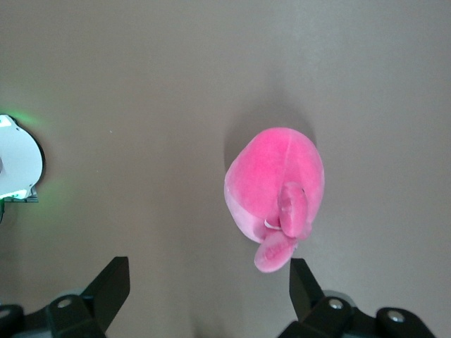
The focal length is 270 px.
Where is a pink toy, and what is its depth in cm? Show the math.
Pixel: (275, 179)
Endpoints: (253, 138), (301, 240)
Apparent size = sqrt((301 - 253)^2 + (240 - 138)^2) = 113 px
True size: about 16.1 cm
Depth = focal length * true size / apparent size = 270 * 16.1 / 113 = 38.5 cm
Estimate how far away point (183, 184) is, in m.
0.53
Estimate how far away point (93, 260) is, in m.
0.63
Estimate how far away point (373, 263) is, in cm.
49.1
